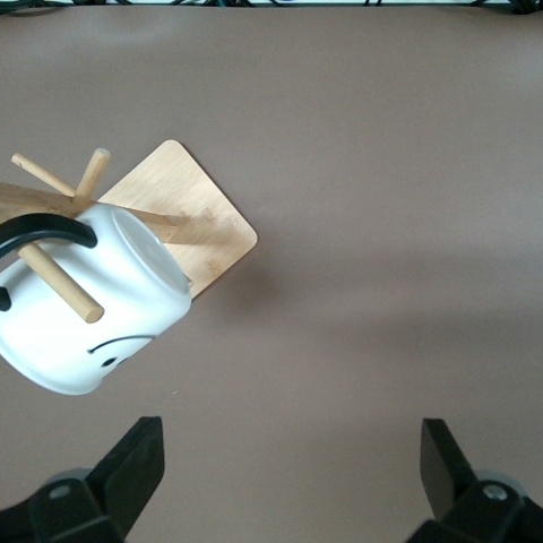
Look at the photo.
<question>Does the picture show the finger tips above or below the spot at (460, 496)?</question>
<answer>Above.</answer>
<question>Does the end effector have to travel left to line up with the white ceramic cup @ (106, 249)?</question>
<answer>Yes.</answer>
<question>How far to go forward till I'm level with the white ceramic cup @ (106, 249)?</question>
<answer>Roughly 3.0in.</answer>
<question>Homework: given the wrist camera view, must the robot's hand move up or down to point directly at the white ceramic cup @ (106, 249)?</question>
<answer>Up.</answer>
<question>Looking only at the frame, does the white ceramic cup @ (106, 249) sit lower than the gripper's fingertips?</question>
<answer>No.</answer>
